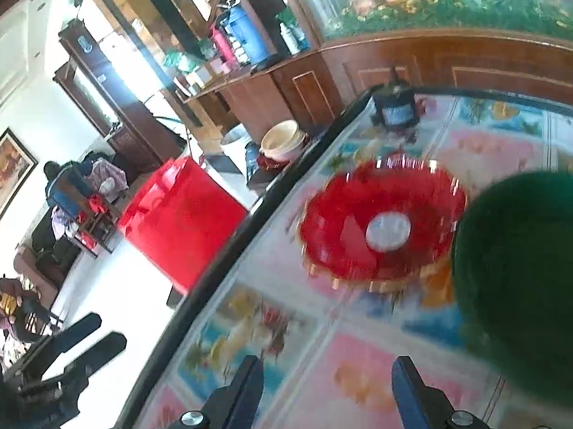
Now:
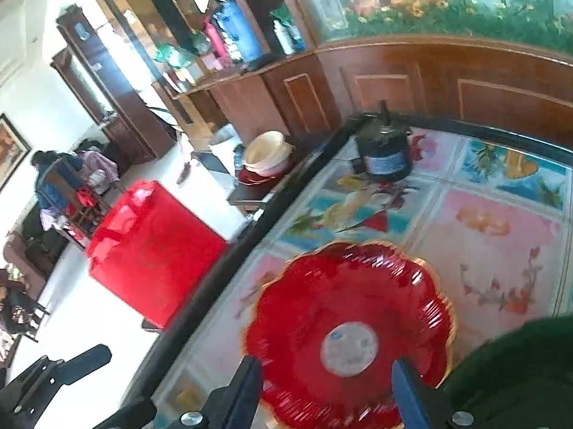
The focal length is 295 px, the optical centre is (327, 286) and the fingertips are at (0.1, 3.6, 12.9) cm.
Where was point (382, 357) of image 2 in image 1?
[415, 233]
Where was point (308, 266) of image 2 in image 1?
[348, 178]
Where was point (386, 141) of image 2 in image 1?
[398, 95]
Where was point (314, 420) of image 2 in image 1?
[369, 274]
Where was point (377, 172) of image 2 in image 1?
[392, 122]
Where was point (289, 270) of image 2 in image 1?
[332, 183]
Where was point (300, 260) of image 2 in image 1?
[341, 174]
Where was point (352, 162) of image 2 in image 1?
[371, 117]
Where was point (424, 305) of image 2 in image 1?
[442, 190]
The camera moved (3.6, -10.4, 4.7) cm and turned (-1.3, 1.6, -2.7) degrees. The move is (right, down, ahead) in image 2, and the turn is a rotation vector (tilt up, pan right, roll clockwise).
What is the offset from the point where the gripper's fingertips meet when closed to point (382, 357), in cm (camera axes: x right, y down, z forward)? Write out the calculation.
In image 1: (415, 233)
Lens distortion: small
Corrected for the turn = (415, 233) rotated by (1.3, -1.6, 2.7) degrees = (409, 231)
Shift in y = 231 - 357 = -126 px
Pixels from centre = 231 - 286 = -55 px
Depth = (focal length · move down - pixels from centre · move ahead) / shift = (295 · (-10.4) - (-55) · 4.7) / (-126) = (-3068 - (-258.5)) / (-126) = -2809.5 / (-126) = 22.3 cm
Right of the camera ≈ 4.3 cm
Down from the camera ≈ 5.5 cm
From the fingertips = (right, down, depth) - fingertips = (4.3, 5.5, 22.3) - (0.1, 3.6, 12.9) = (4.2, 1.9, 9.4) cm
Between the fingers? no
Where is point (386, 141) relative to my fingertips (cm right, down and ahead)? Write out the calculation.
In image 1: (398, 95)
Lens distortion: too large to triangulate
Depth by eye ≈ 26.5 cm
Right of the camera ≈ 6.0 cm
Down from the camera ≈ -14.6 cm
From the fingertips = (right, down, depth) - fingertips = (6.0, -14.6, 26.5) - (0.1, 3.6, 12.9) = (5.9, -18.2, 13.6) cm
Between the fingers? no
